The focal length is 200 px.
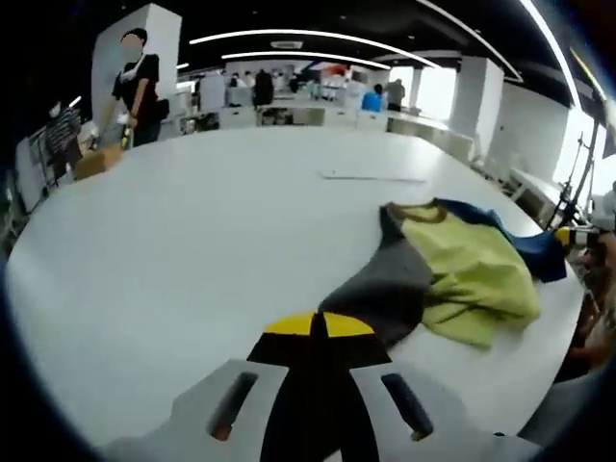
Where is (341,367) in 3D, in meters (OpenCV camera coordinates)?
(0.009, 0.053, 0.064)

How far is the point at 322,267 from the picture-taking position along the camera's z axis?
0.243 m

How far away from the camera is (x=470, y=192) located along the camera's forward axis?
0.485m

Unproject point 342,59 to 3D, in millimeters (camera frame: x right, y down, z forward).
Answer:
(729, -4864, 4384)

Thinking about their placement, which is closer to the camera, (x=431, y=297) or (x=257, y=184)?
(x=431, y=297)

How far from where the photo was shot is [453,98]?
293.4 centimetres

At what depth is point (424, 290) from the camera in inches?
7.46

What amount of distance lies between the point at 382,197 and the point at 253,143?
1.608 ft

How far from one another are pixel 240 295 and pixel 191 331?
7.1cm

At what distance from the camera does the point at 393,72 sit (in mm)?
4527

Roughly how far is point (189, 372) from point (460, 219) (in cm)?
48.7

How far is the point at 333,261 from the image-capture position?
0.252 m

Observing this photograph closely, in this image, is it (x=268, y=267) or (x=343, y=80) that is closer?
(x=268, y=267)

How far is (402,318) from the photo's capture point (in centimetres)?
17.3

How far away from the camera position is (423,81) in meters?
3.826

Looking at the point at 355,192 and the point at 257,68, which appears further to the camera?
the point at 257,68

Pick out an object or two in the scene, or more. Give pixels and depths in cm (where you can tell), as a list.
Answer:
- cardboard box (96, 162)
- thin pale template sheet (371, 176): 46.8 cm
- white table (192, 250): 24.6 cm
- person (135, 87)
- crumpled garment (472, 274): 20.1 cm

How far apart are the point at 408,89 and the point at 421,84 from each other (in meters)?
0.510
